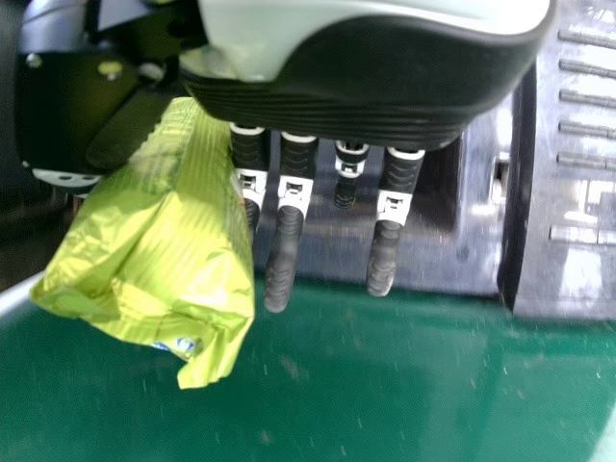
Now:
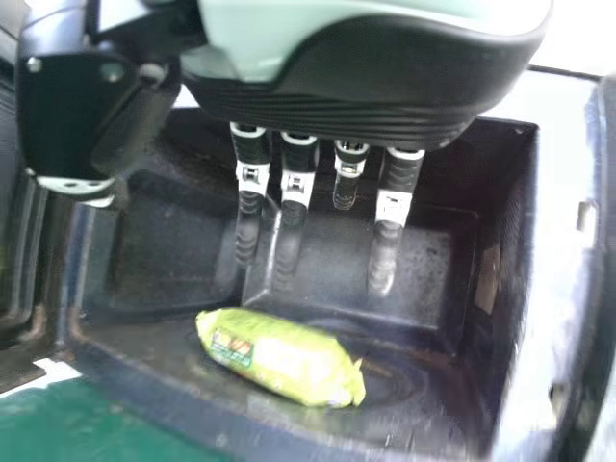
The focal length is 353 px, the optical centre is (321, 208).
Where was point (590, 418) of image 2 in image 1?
[527, 179]
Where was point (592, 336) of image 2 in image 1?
[519, 119]
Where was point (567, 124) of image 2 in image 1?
out of view
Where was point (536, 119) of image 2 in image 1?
out of view
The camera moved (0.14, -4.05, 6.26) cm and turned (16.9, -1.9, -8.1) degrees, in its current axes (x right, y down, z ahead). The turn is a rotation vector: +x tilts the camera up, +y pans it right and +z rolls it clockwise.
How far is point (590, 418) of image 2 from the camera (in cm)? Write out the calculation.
Match in image 1: (527, 179)
Lens distortion: too large to triangulate
Estimated depth ≈ 10.8 cm
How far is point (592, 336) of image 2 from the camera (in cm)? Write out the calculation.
Match in image 1: (519, 119)
Lens distortion: too large to triangulate
Estimated depth ≈ 12.9 cm
